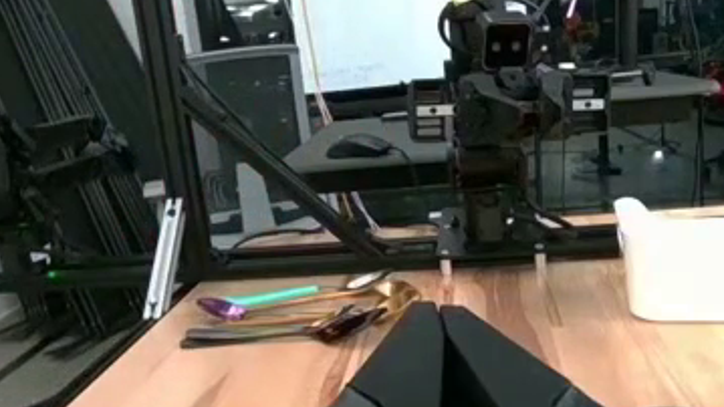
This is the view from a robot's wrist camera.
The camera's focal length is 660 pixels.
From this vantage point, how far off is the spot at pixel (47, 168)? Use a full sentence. From the lens, the spot at pixel (47, 168) is about 84.2 centimeters away.
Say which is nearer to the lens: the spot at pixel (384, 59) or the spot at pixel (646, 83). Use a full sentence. The nearer to the camera, of the spot at pixel (384, 59) and the spot at pixel (646, 83), is the spot at pixel (646, 83).
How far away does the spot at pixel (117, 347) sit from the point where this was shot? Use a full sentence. From the lens, the spot at pixel (117, 347) is about 64.0 centimeters away.
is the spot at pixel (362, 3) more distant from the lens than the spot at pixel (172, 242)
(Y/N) Y
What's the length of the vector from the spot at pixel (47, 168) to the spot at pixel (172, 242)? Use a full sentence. From the spot at pixel (47, 168) to the spot at pixel (172, 242) it is 21.6 centimeters.
